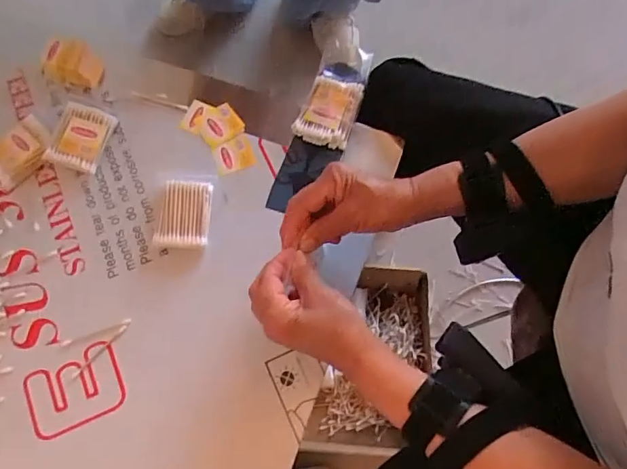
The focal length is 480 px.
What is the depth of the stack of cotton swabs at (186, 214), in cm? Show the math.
Opposite edges: (183, 180), (183, 248)
Real size ≈ 7.4 cm
Size in pixels = 248 − 180 = 68 px
Depth = focal length × real size / size in pixels = 480 × 7.4 / 68 = 52.2 cm
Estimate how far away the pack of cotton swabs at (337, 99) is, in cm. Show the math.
Opposite edges: (358, 48), (326, 146)
Real size ≈ 12.1 cm
Size in pixels = √((358 − 326)² + (146 − 48)²) = 103 px
Depth = focal length × real size / size in pixels = 480 × 12.1 / 103 = 56.4 cm
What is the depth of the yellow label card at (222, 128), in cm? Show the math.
Opposite edges: (200, 136), (238, 115)
Real size ≈ 5.0 cm
Size in pixels = √((238 − 200)² + (136 − 115)²) = 43 px
Depth = focal length × real size / size in pixels = 480 × 5.0 / 43 = 55.8 cm
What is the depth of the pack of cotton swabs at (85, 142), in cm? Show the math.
Opposite edges: (94, 107), (67, 168)
Real size ≈ 7.6 cm
Size in pixels = √((94 − 67)² + (168 − 107)²) = 67 px
Depth = focal length × real size / size in pixels = 480 × 7.6 / 67 = 54.4 cm
